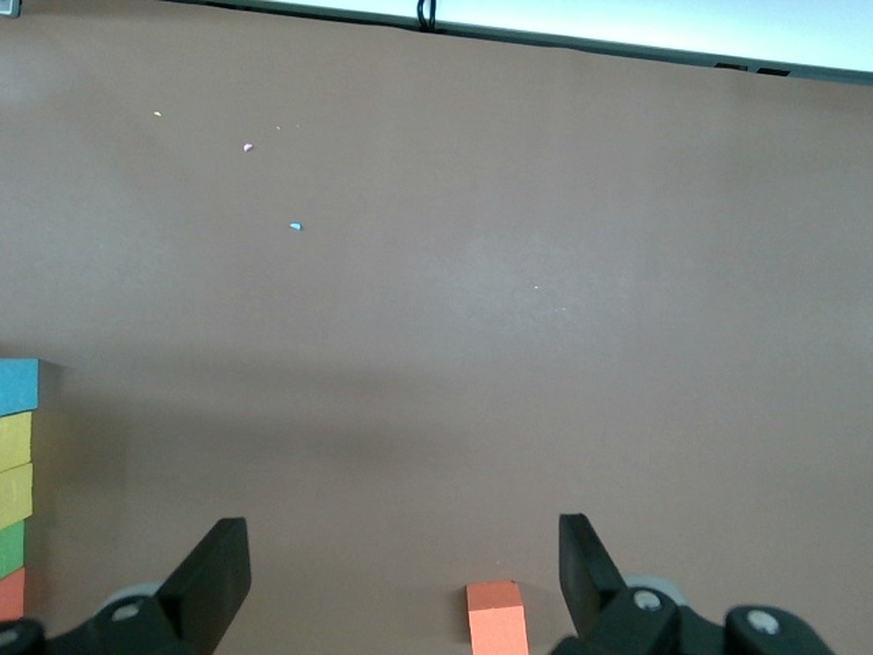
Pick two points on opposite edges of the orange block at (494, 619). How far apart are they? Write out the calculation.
Real size ≈ 5.9 cm
Edges: (469, 622), (523, 616)
Size in pixels = √((523 - 469)² + (622 - 616)²) = 54 px
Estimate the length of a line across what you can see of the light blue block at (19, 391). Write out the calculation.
Real size ≈ 6.0 cm
Edges: (19, 359), (19, 412)
Size in pixels = 412 - 359 = 53 px
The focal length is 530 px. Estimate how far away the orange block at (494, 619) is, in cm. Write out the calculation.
Distance from the camera = focal length × real size / size in pixels = 530 × 5.9 / 54 = 57.9 cm
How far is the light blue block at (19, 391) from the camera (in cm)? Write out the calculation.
Distance from the camera = focal length × real size / size in pixels = 530 × 6.0 / 53 = 60.0 cm
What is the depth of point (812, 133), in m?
0.613
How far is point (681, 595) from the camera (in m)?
0.624
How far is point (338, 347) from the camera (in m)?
0.616
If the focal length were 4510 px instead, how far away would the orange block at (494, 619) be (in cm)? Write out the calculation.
Distance from the camera = focal length × real size / size in pixels = 4510 × 5.9 / 54 = 492.8 cm
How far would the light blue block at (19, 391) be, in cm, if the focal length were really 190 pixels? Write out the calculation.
Distance from the camera = focal length × real size / size in pixels = 190 × 6.0 / 53 = 21.5 cm
